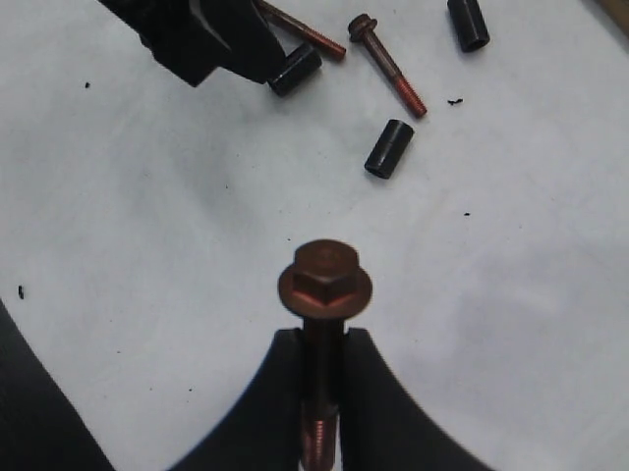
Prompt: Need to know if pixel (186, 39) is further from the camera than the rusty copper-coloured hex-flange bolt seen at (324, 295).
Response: yes

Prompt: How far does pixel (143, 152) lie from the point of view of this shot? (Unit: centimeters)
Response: Depth: 30.5 cm.

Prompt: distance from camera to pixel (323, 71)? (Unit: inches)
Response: It's 12.2 in away.

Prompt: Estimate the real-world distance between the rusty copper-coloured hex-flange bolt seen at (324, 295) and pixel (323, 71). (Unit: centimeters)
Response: Roughly 24.6 cm.

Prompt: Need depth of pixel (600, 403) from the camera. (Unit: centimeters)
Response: Close to 28.8 cm.

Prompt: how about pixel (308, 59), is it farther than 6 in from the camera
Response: yes

